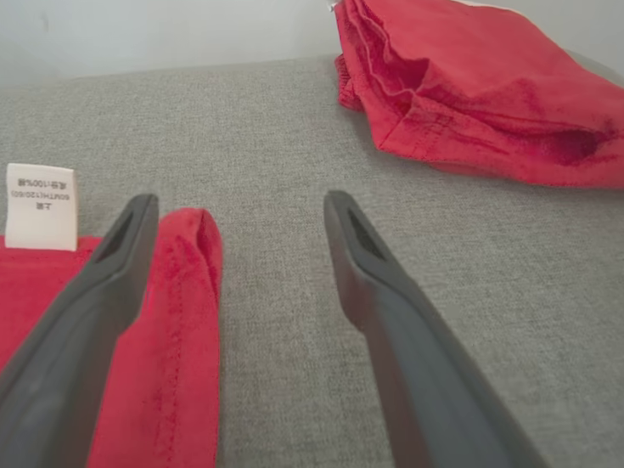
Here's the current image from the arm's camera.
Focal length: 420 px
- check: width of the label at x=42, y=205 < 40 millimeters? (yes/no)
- Yes
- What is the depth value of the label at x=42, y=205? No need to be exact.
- 156 millimeters
